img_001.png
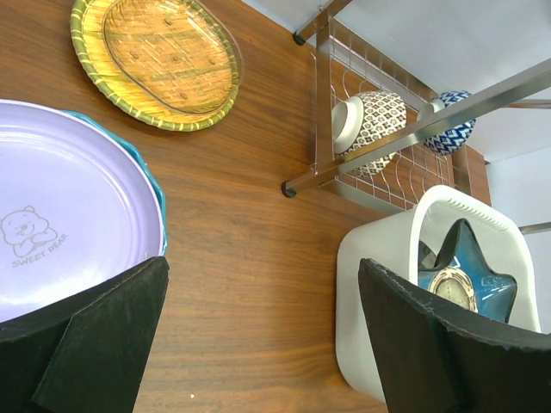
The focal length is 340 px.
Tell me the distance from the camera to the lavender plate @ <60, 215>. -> The lavender plate @ <60, 215> sits about 273 mm away.
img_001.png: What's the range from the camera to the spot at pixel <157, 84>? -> Close to 357 mm.
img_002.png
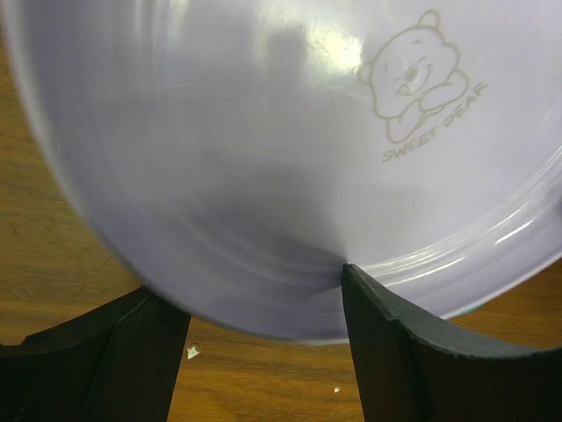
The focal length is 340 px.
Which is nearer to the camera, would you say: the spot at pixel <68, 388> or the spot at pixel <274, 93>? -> The spot at pixel <68, 388>, by the look of it.
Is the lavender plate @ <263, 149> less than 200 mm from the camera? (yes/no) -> Yes
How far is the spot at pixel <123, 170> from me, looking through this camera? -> Estimated at 98 mm.
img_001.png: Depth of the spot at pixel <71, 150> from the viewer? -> Estimated at 286 mm.
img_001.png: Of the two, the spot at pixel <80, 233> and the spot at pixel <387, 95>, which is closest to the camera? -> The spot at pixel <80, 233>, it seems.
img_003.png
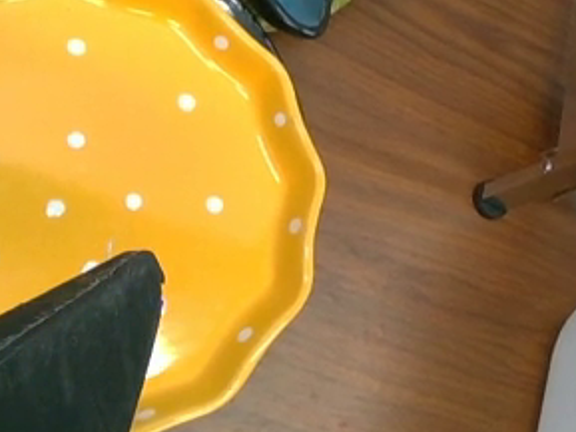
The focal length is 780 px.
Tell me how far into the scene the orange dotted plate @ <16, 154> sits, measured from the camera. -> Roughly 308 mm from the viewpoint.
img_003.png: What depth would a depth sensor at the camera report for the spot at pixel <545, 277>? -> About 461 mm from the camera.
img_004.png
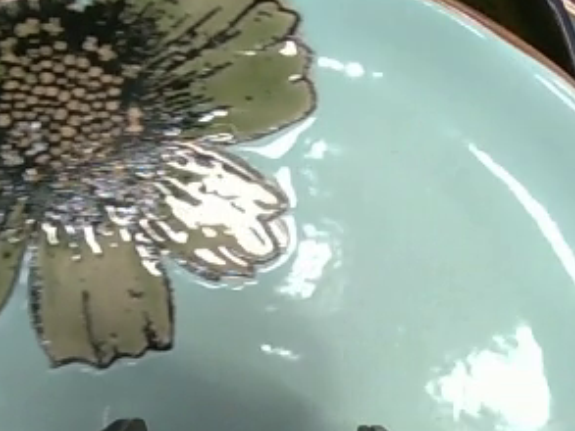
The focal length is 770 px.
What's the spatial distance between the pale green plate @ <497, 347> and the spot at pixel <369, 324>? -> Around 29 mm, point to point.
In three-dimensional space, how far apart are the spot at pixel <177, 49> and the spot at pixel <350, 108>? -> 36 mm
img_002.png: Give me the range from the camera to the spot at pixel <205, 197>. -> 113 mm.
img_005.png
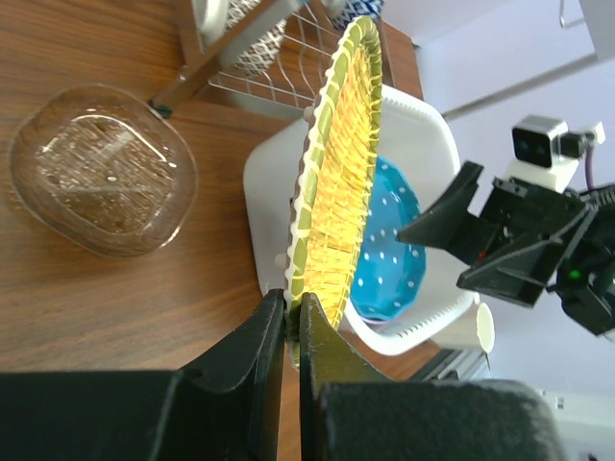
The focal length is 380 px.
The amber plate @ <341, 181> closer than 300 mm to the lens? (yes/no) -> Yes
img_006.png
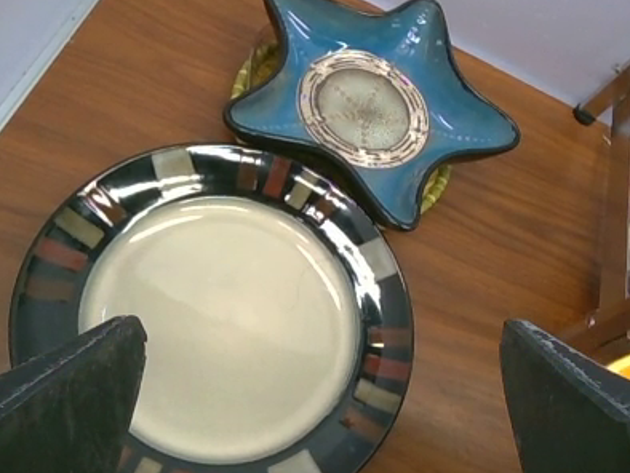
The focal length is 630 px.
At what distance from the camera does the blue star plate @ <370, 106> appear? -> 471 mm, roughly.
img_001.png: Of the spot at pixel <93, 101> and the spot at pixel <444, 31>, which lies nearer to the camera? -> Going with the spot at pixel <93, 101>.
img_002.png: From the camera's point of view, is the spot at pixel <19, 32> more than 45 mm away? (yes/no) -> Yes
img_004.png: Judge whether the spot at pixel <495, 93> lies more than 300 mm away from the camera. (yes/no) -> No
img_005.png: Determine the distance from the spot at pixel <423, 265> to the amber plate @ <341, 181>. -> The distance is about 336 mm.
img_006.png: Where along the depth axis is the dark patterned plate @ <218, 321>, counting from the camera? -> I'd say 367 mm.
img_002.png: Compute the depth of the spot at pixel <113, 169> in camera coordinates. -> Its depth is about 96 mm.
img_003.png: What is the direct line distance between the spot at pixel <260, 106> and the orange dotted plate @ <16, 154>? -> Around 97 mm.
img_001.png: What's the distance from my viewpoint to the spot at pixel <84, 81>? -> 324 mm, roughly.
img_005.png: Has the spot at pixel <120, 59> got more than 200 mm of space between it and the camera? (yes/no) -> Yes
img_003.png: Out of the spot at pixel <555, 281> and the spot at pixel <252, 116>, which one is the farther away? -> I'd go with the spot at pixel <555, 281>.
